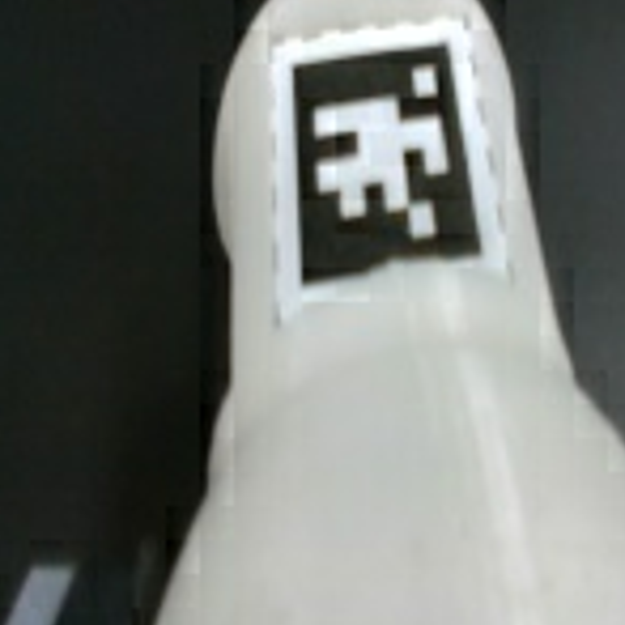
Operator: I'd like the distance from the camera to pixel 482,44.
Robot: Approximately 7.8 centimetres
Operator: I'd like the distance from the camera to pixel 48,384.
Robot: Approximately 11.9 centimetres
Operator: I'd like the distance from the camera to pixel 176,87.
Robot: Approximately 13.5 centimetres
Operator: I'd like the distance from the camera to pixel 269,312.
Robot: Approximately 6.3 centimetres
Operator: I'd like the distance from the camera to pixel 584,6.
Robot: Approximately 13.8 centimetres
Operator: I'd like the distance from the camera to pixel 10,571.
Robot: Approximately 11.1 centimetres
